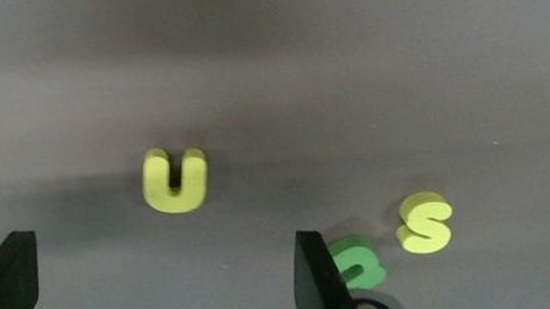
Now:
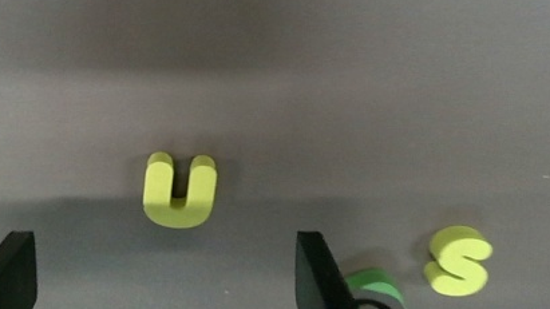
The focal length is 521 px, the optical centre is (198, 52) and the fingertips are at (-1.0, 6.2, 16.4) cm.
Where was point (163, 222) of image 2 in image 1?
[162, 208]
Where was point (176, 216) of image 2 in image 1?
[173, 201]
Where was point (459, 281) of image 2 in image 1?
[426, 240]
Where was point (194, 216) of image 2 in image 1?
[189, 201]
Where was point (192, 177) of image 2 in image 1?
[184, 166]
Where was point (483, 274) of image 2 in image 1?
[447, 232]
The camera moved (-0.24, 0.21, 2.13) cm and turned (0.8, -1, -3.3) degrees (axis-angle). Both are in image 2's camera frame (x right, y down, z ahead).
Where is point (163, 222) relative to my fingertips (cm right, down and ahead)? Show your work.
Match in image 1: (162, 208)
Lens distortion: small, but the shift is too small to rely on once the turn is undone
Depth ≈ 17.3 cm
Right of the camera = (x − centre x) × depth / focal length = (163 − 198) × 17.3 / 521 = -1.2 cm
Down from the camera = (y − centre y) × depth / focal length = (222 − 52) × 17.3 / 521 = 5.6 cm
Offset = (right, down, depth) − fingertips = (-1.2, 5.6, 17.3) − (-1.0, 6.2, 16.4) = (-0.2, -0.6, 0.9) cm
Between the fingers? maybe
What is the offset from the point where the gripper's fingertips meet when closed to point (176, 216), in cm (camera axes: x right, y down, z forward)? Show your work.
Match in image 1: (173, 201)
Lens distortion: small
Corrected for the turn = (173, 201) rotated by (-0.8, 1, 3.3) degrees = (173, 207)
Parallax in y = 207 − 216 = -9 px, too small to triangulate
Depth ≈ 17.3 cm
Right of the camera = (x − centre x) × depth / focal length = (176 − 198) × 17.3 / 521 = -0.7 cm
Down from the camera = (y − centre y) × depth / focal length = (216 − 52) × 17.3 / 521 = 5.4 cm
Offset = (right, down, depth) − fingertips = (-0.7, 5.4, 17.3) − (-1.0, 6.2, 16.4) = (0.3, -0.8, 0.9) cm
Between the fingers? maybe
